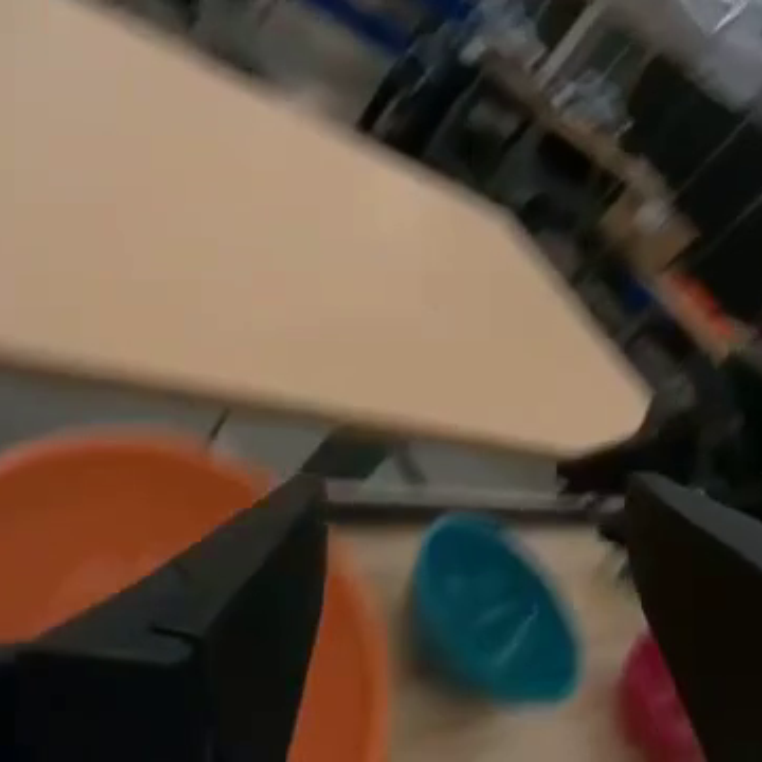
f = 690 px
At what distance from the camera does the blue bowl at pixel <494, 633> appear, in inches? Approx. 21 in.
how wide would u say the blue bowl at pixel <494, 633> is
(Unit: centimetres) Approx. 14 cm.
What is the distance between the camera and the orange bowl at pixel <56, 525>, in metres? Approx. 0.34 m.
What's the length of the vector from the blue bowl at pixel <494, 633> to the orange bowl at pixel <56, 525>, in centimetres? Approx. 34 cm.
